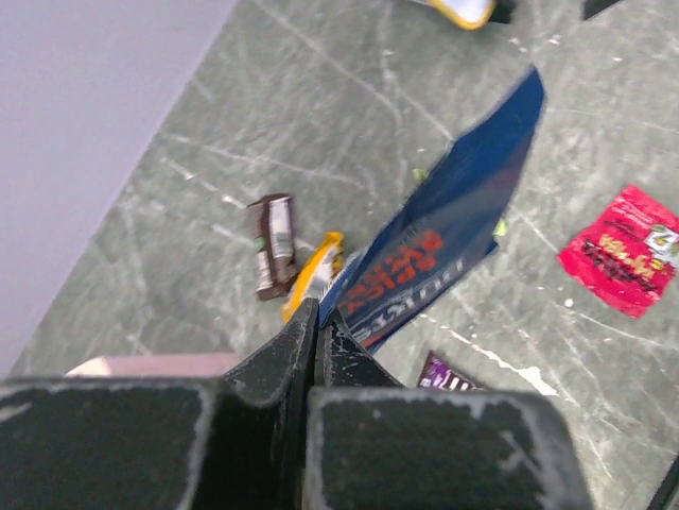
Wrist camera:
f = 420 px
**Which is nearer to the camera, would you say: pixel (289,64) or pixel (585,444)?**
pixel (585,444)

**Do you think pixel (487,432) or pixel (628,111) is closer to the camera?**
pixel (487,432)

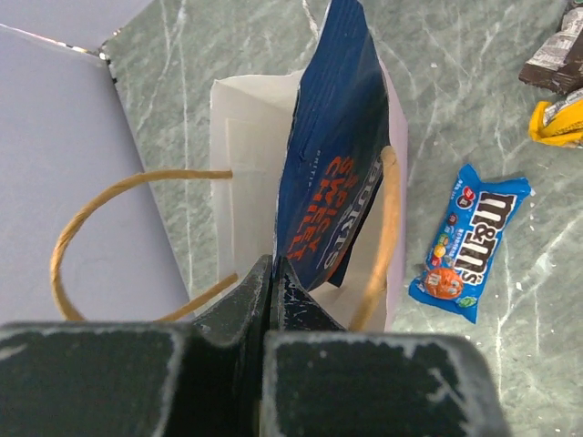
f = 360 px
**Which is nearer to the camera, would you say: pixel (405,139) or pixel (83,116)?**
pixel (405,139)

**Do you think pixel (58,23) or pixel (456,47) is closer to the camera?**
pixel (456,47)

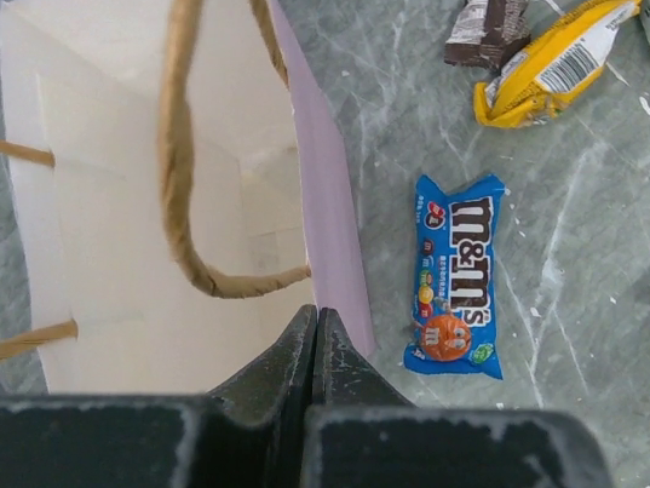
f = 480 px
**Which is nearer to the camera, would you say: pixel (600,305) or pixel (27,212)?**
pixel (27,212)

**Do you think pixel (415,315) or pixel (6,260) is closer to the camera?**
pixel (415,315)

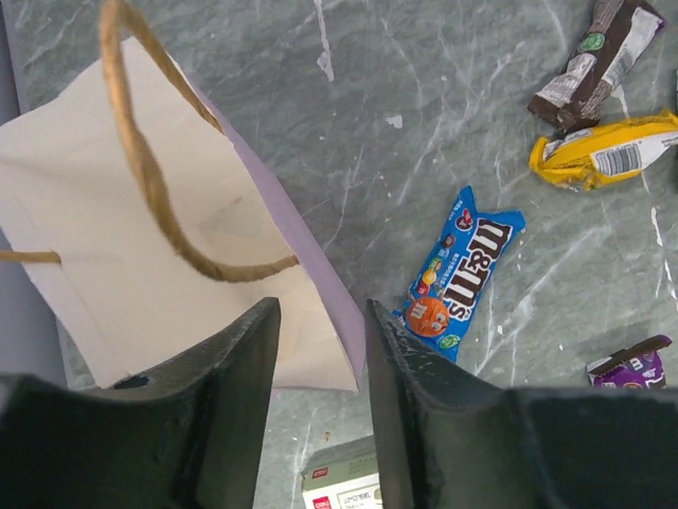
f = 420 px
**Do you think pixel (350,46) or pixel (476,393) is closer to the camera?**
pixel (476,393)

